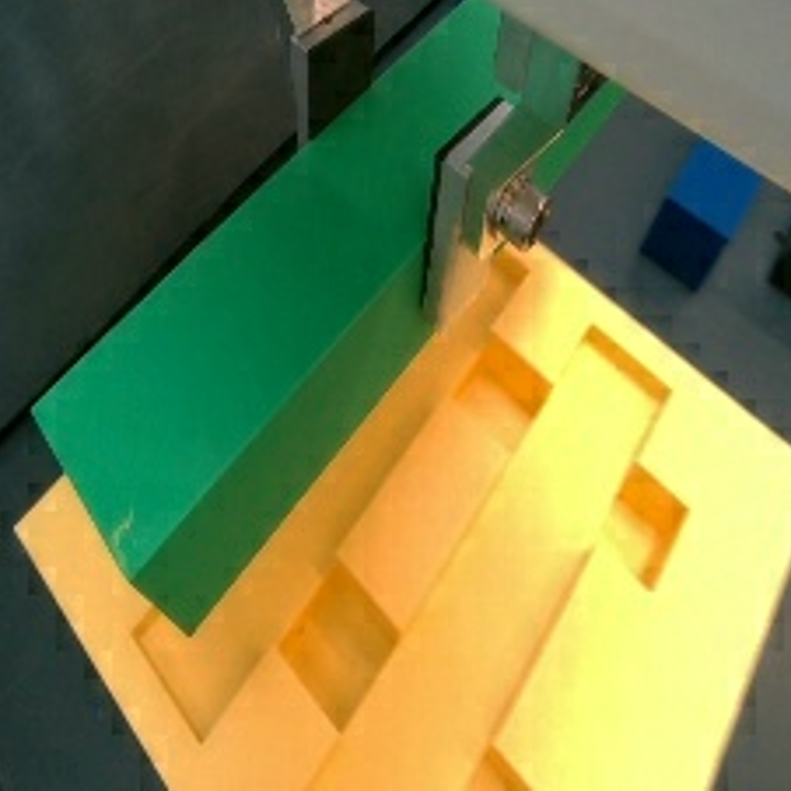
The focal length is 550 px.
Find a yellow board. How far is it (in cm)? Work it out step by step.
Pixel: (551, 554)
Edge pixels: (149, 752), (770, 436)
Span in the image = √((770 - 149)² + (752 - 436)²) = 697 px
Physical span ≈ 25.6 cm
Distance = focal length × physical span / span in the image = 550 × 25.6 / 697 = 20.2 cm
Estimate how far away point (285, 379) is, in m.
0.111
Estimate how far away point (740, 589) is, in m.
0.201
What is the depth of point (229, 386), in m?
0.110
